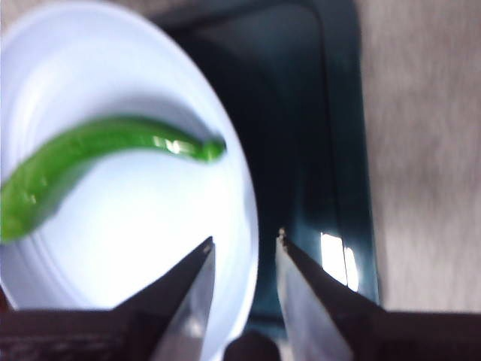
Seen from the wrist camera, the tray seen at x=331, y=151 is offset from the fingertips by 3.4 centimetres right.
The forward offset of the tray seen at x=331, y=151 from the gripper's fingertips along the gripper's pointing direction is 3.1 centimetres.
